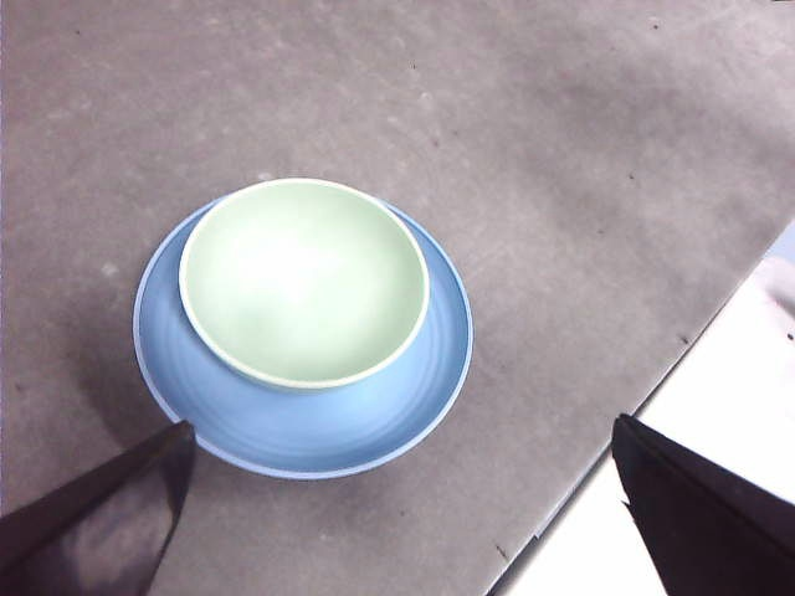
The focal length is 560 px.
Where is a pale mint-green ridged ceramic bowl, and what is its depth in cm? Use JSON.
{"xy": [304, 286], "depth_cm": 37.5}
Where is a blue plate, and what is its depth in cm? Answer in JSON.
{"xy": [340, 431], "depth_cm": 33.0}
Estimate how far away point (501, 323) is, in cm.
40.0
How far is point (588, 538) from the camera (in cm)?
33.4
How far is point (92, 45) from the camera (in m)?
0.443
